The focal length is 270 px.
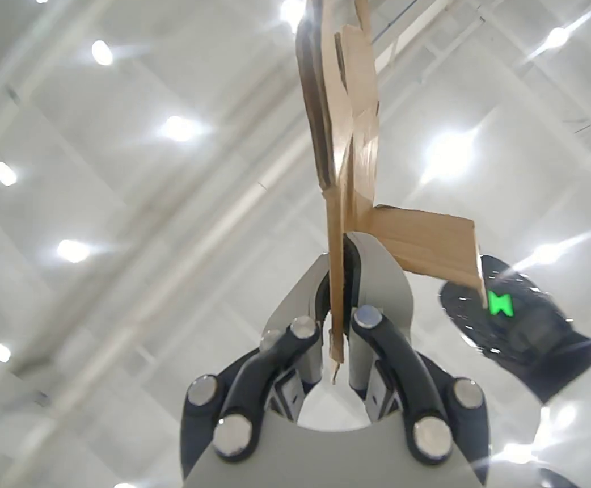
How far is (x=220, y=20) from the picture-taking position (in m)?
3.171

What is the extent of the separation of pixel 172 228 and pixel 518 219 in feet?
13.677

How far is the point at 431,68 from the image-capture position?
2.819m

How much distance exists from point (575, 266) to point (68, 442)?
6.934m

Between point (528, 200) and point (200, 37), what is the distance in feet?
13.867

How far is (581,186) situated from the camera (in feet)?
8.628

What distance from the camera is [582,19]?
247.2 cm

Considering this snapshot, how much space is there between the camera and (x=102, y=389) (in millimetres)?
3594

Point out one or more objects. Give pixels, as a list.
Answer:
- carton [356, 106]

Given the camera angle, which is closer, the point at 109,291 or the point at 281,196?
the point at 281,196

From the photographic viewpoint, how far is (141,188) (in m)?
3.541

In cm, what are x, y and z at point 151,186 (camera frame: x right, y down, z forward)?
(-173.0, -70.7, 353.6)

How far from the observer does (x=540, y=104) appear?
2.645 m

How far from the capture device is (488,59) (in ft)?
8.914

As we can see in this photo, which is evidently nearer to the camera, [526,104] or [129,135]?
[526,104]

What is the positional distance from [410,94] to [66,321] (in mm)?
5242

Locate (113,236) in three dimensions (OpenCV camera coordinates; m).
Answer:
(-2.260, -0.095, 3.637)
